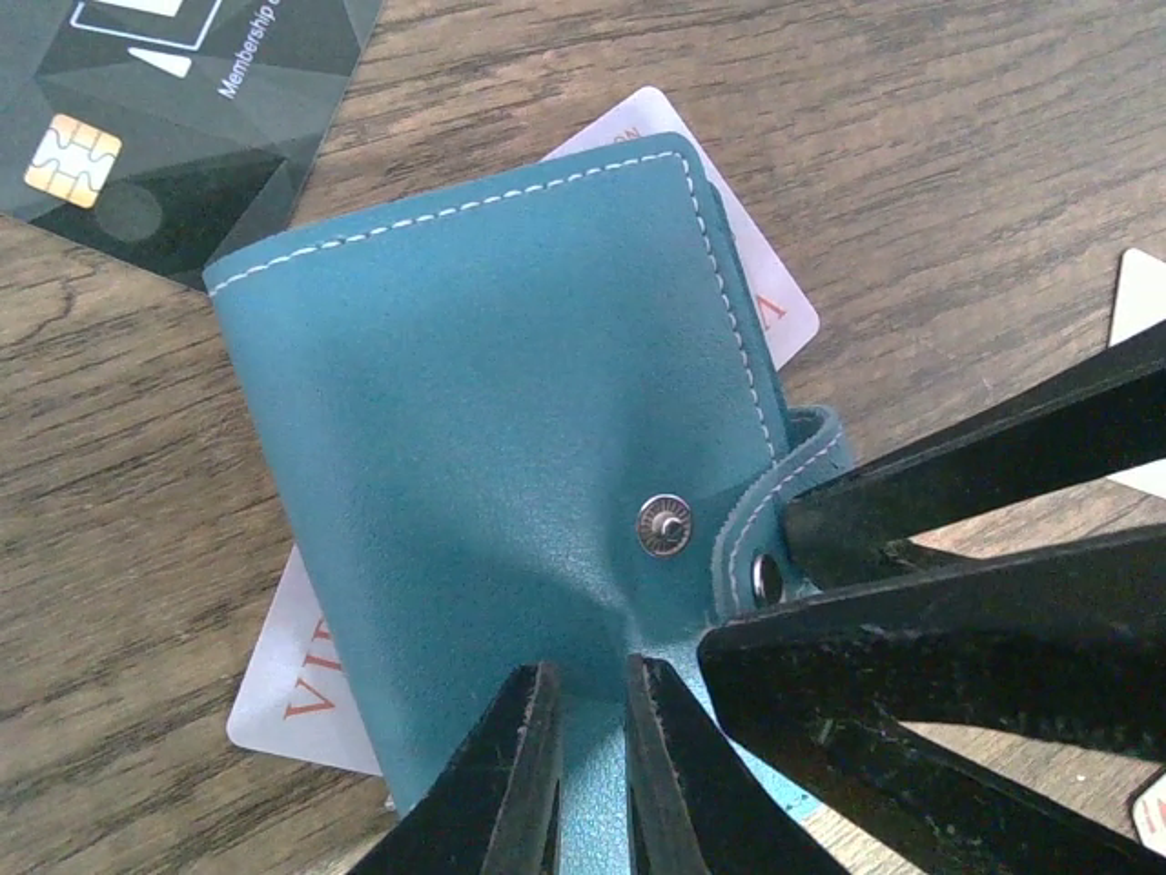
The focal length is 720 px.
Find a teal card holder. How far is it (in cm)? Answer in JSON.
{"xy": [483, 365], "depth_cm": 9.1}
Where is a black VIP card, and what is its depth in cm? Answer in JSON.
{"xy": [164, 123], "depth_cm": 10.0}
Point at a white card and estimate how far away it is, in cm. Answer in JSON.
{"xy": [1139, 308], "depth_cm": 16.4}
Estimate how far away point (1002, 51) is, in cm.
15.4
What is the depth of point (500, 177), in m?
0.09
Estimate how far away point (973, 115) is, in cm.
15.1
